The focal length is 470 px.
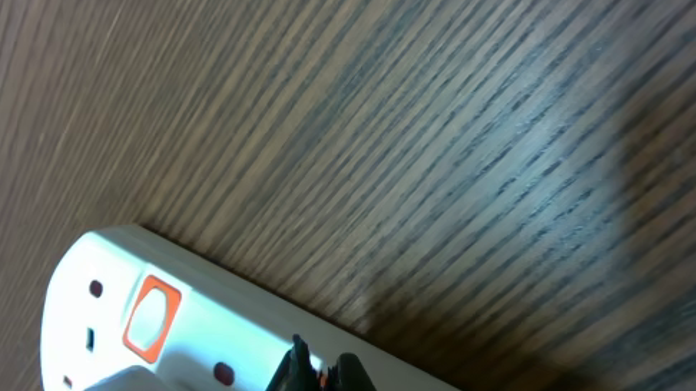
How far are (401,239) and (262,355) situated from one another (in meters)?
0.044

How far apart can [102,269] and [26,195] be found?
0.302 ft

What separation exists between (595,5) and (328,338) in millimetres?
93

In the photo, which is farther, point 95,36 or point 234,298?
point 95,36

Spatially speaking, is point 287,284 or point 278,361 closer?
point 278,361

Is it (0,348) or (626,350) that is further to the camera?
(0,348)

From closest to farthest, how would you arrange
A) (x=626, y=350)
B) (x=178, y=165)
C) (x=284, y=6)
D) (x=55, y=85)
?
(x=626, y=350) < (x=284, y=6) < (x=178, y=165) < (x=55, y=85)

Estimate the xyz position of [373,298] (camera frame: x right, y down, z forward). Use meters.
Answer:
(0.006, 0.026, 0.119)

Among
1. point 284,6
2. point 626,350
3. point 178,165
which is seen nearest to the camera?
point 626,350

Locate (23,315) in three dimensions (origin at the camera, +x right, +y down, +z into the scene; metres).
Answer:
(-0.151, 0.056, 0.208)

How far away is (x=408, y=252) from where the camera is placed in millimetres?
113

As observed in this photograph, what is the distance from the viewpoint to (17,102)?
0.195 m

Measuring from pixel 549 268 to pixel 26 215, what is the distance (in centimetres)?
21.1

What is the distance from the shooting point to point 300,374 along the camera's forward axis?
0.080 metres

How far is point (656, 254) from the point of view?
8.8cm

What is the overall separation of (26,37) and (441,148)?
0.182 metres

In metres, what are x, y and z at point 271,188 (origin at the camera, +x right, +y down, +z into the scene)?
(-0.022, -0.002, 0.132)

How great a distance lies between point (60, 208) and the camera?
18.6 centimetres

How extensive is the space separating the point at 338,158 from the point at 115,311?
0.080m

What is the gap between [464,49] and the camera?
0.103m

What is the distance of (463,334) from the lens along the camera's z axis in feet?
0.353

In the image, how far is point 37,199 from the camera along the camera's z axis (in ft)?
0.637

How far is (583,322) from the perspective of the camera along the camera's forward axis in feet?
0.312
